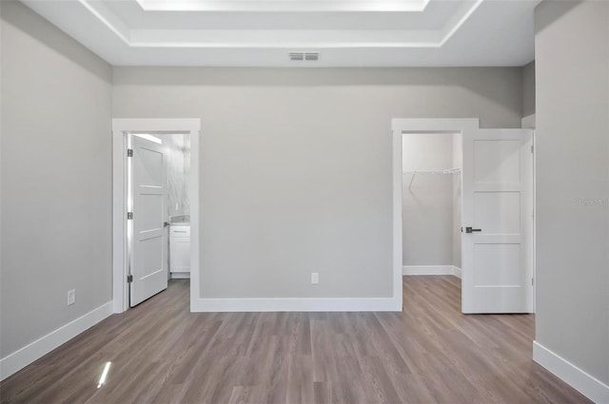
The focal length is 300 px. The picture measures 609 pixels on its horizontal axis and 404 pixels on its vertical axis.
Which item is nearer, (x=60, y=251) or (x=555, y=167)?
(x=555, y=167)

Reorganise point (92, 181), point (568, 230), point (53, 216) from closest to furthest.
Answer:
point (568, 230) < point (53, 216) < point (92, 181)

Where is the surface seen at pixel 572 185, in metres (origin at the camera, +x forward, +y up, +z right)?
(2.00, 0.11, 1.81)

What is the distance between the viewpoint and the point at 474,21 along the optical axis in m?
2.49

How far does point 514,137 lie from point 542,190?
1240 millimetres

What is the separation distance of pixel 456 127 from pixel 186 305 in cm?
369

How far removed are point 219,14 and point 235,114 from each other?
98cm

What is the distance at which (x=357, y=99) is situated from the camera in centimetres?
333

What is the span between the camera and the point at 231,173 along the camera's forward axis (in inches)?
131

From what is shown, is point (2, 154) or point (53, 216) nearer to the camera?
point (2, 154)

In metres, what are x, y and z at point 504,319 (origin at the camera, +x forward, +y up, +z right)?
(3.07, -1.22, 2.07)

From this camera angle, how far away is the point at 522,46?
2.87 metres

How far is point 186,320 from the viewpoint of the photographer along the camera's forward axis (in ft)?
10.0

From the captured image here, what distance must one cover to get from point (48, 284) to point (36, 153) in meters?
1.08

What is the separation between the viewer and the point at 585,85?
1.91 meters

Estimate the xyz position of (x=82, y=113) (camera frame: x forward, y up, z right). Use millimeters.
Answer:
(2873, 856, -2150)

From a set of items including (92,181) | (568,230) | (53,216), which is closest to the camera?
(568,230)

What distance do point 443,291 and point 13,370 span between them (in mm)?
4388

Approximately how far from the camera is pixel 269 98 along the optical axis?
3.32 m

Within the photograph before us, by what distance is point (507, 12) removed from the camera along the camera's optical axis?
7.75ft

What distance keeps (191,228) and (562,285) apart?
10.9 ft

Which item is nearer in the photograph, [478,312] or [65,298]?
[65,298]

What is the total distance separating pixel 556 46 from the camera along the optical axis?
6.94 ft
